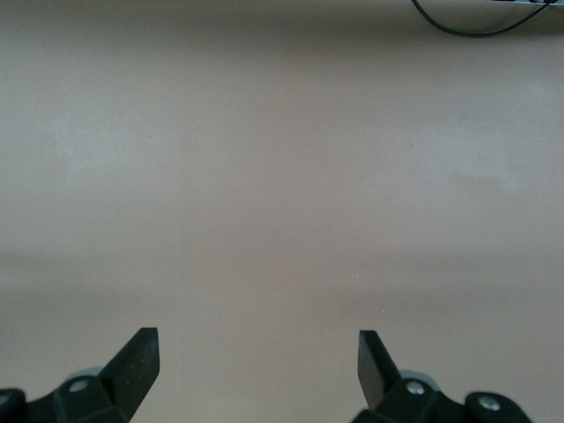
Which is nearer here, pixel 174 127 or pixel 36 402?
pixel 36 402

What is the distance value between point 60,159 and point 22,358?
0.348 m

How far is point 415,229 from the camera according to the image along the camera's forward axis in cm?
58.4

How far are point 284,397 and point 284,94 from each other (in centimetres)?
52.3

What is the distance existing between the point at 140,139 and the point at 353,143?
1.149ft

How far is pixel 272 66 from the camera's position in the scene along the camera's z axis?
55.0 cm

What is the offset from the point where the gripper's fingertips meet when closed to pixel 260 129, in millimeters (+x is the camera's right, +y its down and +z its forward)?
(-28, -197, 395)

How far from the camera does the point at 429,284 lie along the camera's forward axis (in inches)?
23.37

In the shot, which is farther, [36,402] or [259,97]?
[259,97]

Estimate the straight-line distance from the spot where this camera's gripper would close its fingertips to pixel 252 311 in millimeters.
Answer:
440

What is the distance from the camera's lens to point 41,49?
535mm

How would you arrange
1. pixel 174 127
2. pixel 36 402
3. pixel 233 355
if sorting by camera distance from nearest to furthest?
pixel 36 402, pixel 174 127, pixel 233 355

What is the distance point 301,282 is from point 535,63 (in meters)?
0.536

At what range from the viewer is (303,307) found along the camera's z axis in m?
0.590

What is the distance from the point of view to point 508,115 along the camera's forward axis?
1.874 ft

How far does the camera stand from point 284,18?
54.3 cm

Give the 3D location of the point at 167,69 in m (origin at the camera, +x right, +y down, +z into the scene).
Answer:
(-0.187, -0.231, 0.545)

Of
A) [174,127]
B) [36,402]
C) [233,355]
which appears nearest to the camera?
[36,402]

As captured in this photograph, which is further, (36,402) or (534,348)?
(534,348)

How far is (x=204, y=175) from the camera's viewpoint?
0.563 metres

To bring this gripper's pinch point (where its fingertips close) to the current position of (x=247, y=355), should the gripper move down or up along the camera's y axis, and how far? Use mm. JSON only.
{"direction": "down", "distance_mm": 190}

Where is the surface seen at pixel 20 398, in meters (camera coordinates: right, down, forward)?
(-0.083, 0.059, 0.107)

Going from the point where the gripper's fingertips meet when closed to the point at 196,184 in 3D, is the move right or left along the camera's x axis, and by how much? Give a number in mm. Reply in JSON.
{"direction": "left", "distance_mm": 135}

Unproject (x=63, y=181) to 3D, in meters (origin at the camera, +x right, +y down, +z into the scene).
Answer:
(-0.364, -0.051, 0.556)

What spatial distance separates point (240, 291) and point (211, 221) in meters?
0.129

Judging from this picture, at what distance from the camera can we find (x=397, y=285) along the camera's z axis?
592 millimetres

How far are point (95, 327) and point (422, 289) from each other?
0.569 meters
